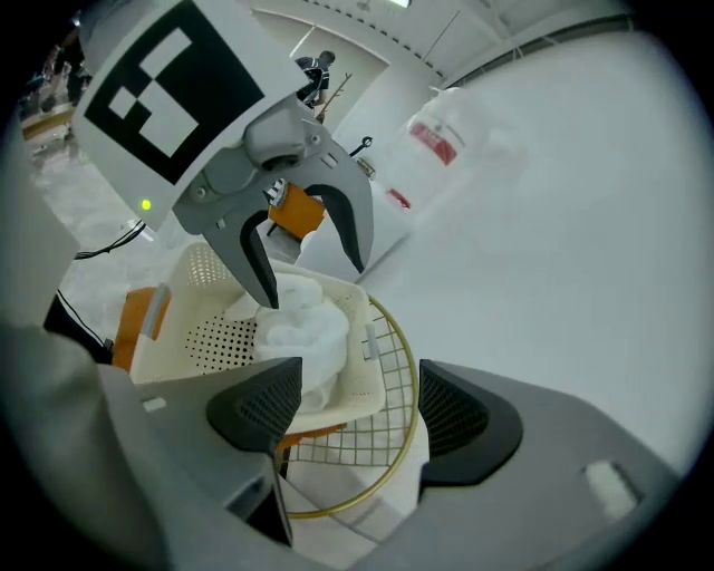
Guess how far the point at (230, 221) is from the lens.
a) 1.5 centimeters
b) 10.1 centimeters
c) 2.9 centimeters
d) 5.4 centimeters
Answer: b
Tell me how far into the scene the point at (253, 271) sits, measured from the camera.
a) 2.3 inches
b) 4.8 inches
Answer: b
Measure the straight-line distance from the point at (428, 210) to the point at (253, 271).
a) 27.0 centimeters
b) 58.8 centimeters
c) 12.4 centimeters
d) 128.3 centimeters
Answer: b
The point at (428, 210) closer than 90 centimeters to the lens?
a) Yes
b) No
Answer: a
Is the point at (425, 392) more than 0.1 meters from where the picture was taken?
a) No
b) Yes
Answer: a
